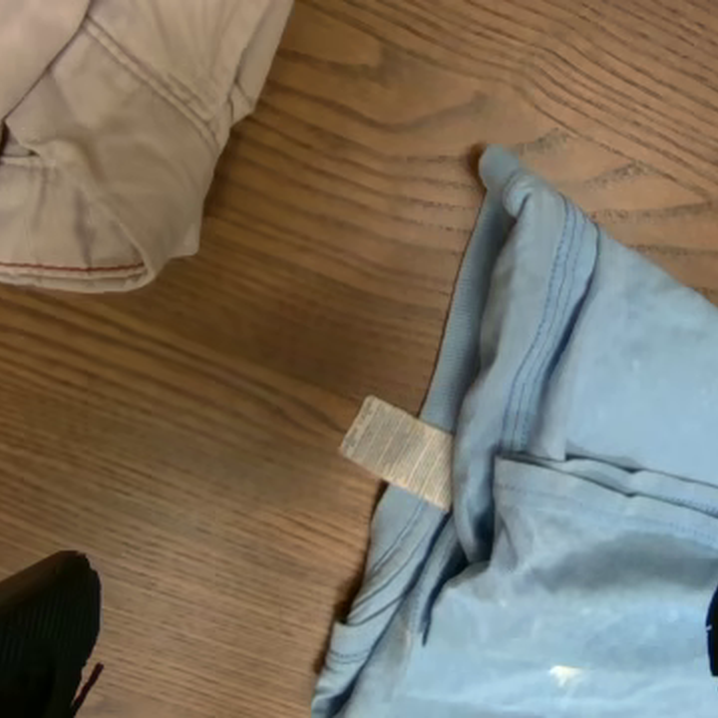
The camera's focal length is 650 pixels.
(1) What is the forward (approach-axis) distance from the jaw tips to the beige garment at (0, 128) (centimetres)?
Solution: About 10.5 cm
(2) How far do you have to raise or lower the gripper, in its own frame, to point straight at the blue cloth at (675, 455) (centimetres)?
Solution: 7.0 cm down
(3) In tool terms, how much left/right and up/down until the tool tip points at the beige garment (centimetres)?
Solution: 10.5 cm to the left, 5.3 cm up
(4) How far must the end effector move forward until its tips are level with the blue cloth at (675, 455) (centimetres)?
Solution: About 13.7 cm
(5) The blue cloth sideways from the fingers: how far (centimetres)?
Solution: 10.3 cm to the right
